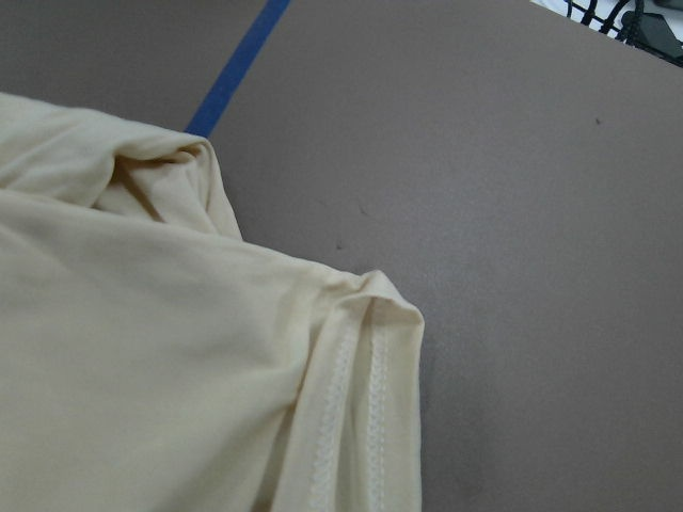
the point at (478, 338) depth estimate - 8.0 in
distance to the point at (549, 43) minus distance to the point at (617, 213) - 1.8 in
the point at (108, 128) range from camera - 7.4 in
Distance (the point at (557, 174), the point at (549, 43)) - 3.8 in
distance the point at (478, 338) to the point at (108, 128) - 6.6 in
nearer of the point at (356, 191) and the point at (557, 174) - the point at (356, 191)
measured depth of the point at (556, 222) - 9.4 in
